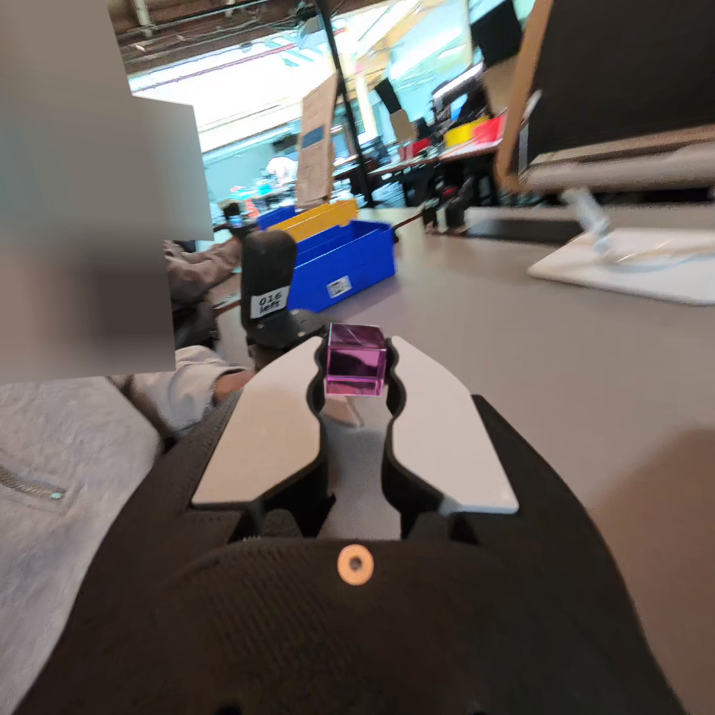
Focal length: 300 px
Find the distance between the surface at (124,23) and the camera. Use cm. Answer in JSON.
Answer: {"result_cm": 414.5}
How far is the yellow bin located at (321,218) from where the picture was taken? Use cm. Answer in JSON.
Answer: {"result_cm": 96.6}
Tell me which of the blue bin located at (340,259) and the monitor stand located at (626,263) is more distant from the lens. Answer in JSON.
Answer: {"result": "blue bin"}
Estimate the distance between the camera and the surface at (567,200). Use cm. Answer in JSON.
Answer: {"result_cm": 41.0}
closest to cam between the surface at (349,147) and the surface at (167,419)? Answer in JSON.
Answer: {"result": "surface at (167,419)"}
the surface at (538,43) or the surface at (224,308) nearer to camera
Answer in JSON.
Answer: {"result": "surface at (538,43)"}
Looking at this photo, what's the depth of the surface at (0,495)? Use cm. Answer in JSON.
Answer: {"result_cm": 16.9}
